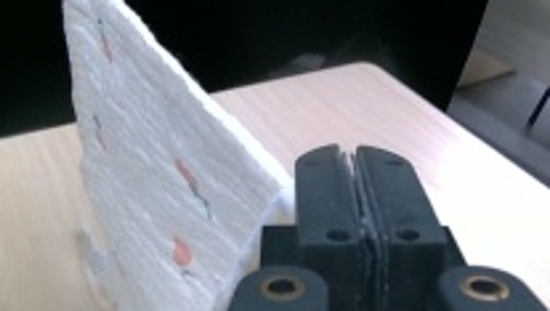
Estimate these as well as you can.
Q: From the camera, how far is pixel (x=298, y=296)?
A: approximately 2.7 inches
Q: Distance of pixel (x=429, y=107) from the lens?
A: approximately 29.1 inches
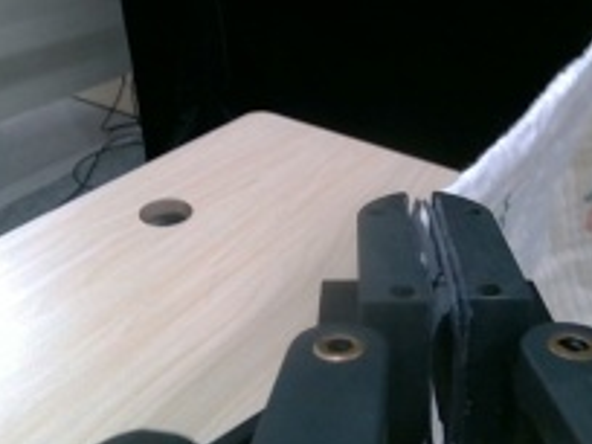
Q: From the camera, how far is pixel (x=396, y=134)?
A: approximately 50.3 inches
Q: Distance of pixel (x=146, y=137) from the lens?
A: approximately 63.5 inches
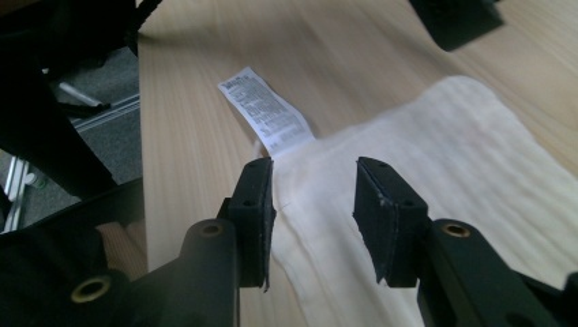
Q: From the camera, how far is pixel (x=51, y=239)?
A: approximately 10.3 inches
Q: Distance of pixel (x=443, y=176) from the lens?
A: approximately 5.9 inches
